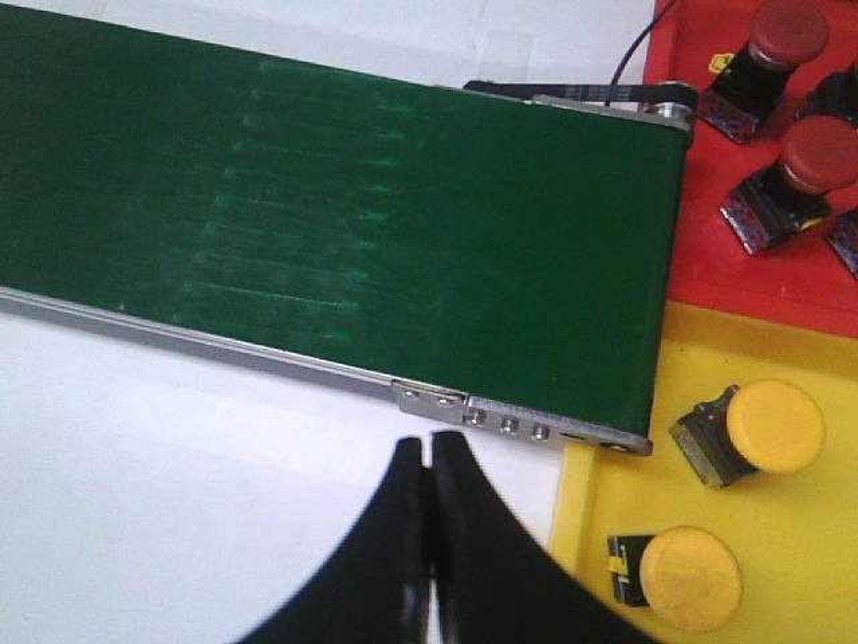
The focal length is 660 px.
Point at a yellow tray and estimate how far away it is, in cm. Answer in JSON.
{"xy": [787, 526], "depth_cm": 32.7}
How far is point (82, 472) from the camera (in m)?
0.349
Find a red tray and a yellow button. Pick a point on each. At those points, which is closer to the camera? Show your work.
Red tray: at (797, 285), depth ~ 36.3 cm
Yellow button: at (775, 425), depth ~ 26.9 cm
Depths: 26.9 < 36.3
Answer: yellow button
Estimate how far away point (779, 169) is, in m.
0.319
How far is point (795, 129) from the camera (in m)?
0.307
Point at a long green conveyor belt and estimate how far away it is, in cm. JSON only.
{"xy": [409, 235], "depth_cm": 30.8}
